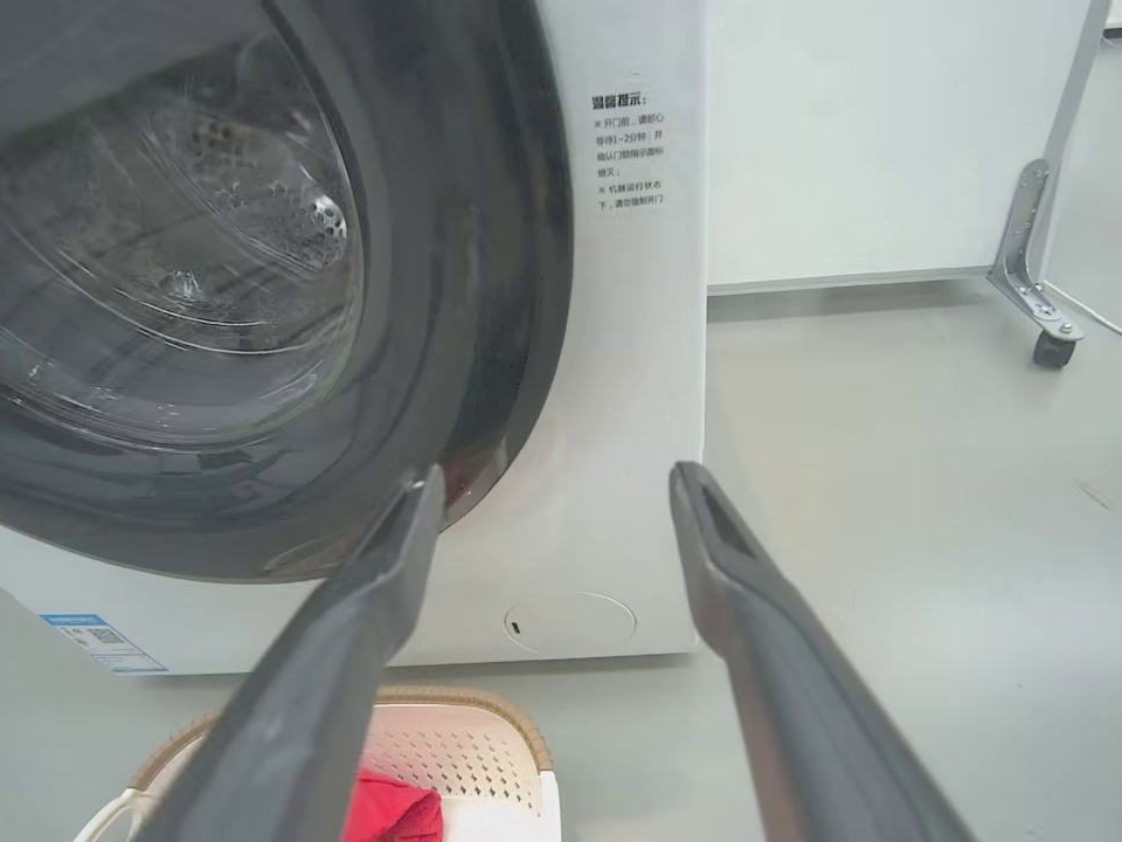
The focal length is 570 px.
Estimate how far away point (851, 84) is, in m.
0.747
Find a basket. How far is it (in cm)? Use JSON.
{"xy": [454, 740], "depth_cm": 43.9}
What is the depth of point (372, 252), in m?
0.278
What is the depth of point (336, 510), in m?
0.374
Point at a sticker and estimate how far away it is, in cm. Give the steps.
Pixel: (630, 136)
Edges: (594, 147), (670, 142)
Apparent size = √((670 − 594)² + (147 − 142)²) = 76 px
Real size ≈ 3.4 cm
Depth = focal length × real size / apparent size = 570 × 3.4 / 76 = 25.5 cm
